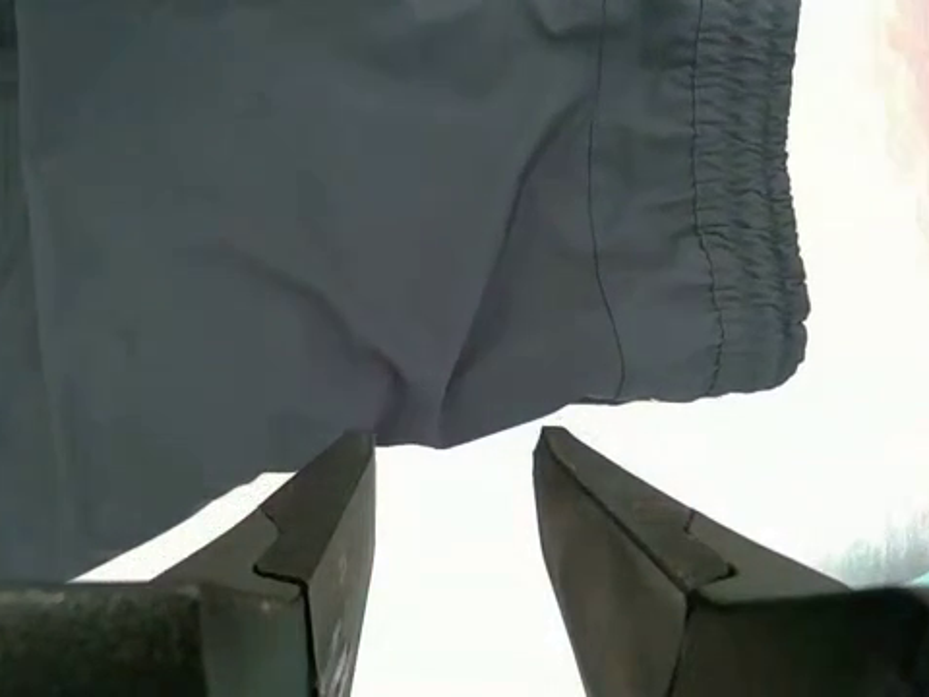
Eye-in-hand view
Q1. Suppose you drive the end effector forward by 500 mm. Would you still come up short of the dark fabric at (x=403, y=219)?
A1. no

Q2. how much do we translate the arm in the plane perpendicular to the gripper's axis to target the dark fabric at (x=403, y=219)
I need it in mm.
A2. left by 5, up by 2

